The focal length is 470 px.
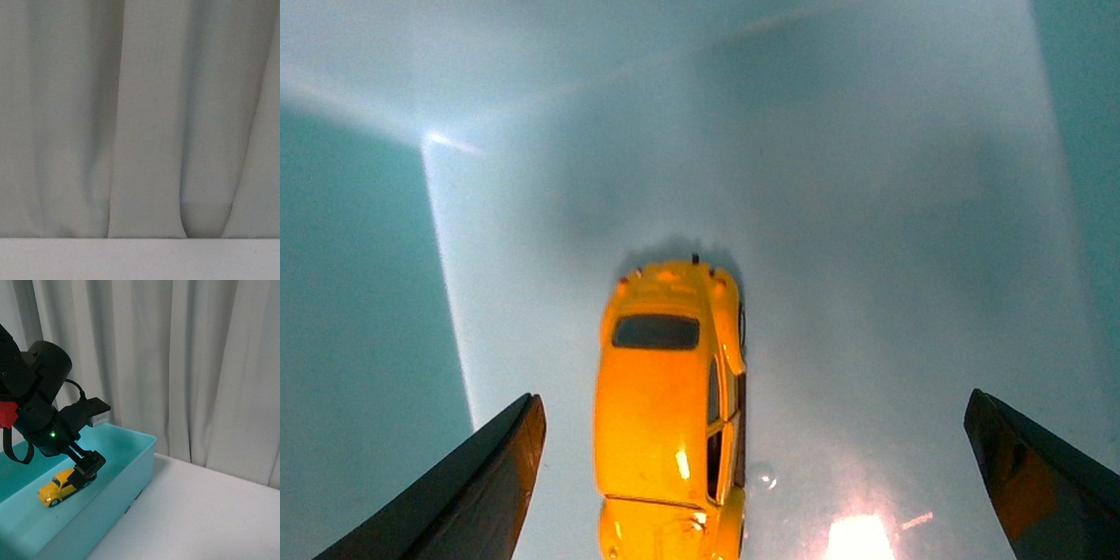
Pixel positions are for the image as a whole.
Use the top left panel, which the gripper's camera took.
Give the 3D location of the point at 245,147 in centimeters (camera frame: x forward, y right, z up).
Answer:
(46.2, 10.1, -0.8)

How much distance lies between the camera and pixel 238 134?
453mm

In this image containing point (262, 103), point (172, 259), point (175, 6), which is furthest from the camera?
point (172, 259)

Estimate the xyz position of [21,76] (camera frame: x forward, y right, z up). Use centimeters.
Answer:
(38.7, -9.9, 5.3)

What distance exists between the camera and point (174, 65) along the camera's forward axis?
1.254ft

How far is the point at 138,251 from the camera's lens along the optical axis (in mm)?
503

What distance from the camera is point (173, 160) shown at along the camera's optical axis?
440 millimetres

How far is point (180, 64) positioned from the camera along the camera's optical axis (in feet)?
1.25

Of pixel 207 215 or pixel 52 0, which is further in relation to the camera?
pixel 207 215

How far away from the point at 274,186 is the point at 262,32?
151 millimetres

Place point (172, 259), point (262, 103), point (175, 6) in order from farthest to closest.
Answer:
point (172, 259)
point (262, 103)
point (175, 6)

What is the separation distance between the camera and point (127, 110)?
1.334ft

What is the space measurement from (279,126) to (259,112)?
2.2 cm

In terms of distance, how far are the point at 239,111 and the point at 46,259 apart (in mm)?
249

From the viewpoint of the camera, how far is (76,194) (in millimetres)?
474

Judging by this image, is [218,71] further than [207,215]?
No

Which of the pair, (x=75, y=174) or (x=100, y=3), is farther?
(x=75, y=174)

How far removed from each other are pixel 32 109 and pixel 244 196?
22.8cm

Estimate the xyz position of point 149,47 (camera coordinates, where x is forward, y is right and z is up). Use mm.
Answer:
(375, 7, 72)

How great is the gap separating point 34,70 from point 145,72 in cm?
9.2

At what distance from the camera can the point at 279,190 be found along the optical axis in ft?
1.55

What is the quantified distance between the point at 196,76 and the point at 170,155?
0.08 meters

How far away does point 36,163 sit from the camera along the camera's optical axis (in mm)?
444
